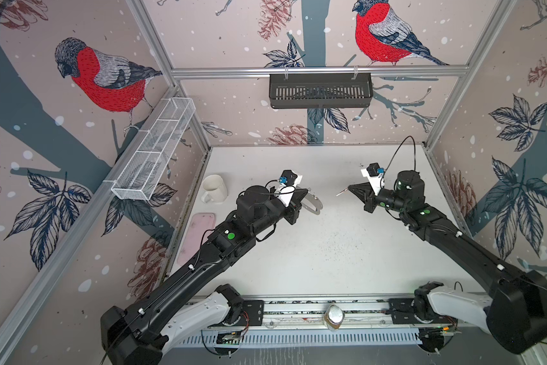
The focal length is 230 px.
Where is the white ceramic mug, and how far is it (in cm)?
(215, 189), 94.0 cm
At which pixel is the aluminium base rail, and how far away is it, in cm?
(279, 313), 75.9 cm
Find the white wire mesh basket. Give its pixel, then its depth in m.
(157, 143), 0.829 m
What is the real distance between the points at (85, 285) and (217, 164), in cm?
67.8
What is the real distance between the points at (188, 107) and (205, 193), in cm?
34.8
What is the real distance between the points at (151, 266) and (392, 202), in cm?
87.6
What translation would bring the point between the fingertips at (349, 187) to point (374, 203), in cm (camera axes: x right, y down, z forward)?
6.3, 4.1, -7.2
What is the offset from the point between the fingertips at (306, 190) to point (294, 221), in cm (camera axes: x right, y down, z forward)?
-3.3, 7.3, -7.0
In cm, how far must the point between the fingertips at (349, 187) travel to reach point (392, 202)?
14.9
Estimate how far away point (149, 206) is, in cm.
85.8
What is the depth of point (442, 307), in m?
0.600
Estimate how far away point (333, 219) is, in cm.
96.9
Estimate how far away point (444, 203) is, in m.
1.024
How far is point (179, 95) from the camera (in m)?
1.020
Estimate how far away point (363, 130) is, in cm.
123.4
